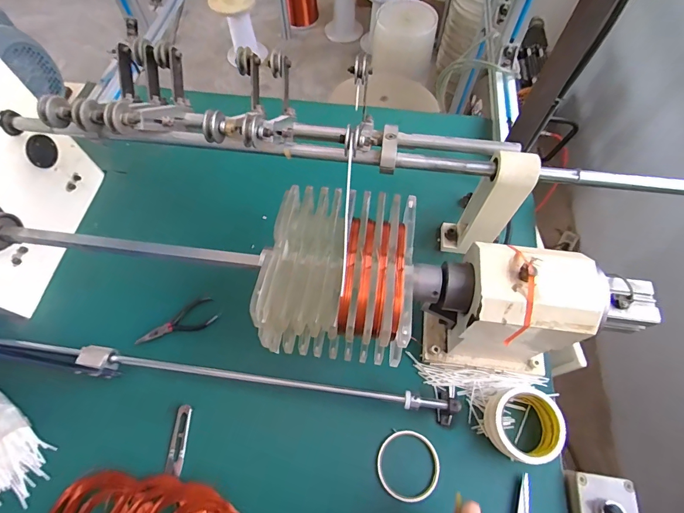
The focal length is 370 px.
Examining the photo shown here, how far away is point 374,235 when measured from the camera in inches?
17.86

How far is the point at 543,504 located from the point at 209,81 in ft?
6.998

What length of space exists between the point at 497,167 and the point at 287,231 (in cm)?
29.1

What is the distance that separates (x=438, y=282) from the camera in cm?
45.3

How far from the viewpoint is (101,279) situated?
0.718 m

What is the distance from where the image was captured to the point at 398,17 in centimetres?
167.6

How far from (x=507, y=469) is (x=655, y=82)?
1.455 meters

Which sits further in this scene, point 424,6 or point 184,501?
point 424,6

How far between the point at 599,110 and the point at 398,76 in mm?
886

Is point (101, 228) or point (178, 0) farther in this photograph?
point (178, 0)

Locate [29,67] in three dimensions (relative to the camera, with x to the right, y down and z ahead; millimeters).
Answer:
(-626, -378, 741)

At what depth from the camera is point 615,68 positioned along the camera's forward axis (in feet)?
4.844

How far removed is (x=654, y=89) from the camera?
4.182ft

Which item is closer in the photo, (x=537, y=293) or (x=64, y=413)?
(x=537, y=293)

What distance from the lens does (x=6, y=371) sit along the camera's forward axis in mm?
595

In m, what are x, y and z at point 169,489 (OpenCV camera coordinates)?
(-0.234, 0.317, 0.503)

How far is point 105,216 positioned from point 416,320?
0.624m

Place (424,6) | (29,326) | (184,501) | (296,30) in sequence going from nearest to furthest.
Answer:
(184,501), (29,326), (424,6), (296,30)

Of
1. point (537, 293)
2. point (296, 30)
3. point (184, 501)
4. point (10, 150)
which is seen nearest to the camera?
point (537, 293)

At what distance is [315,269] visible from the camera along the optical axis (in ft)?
1.367

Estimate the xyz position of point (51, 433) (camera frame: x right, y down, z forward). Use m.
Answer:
(-0.498, 0.303, 0.633)

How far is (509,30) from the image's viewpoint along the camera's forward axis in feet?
2.677

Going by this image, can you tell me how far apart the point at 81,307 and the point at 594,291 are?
0.826 metres
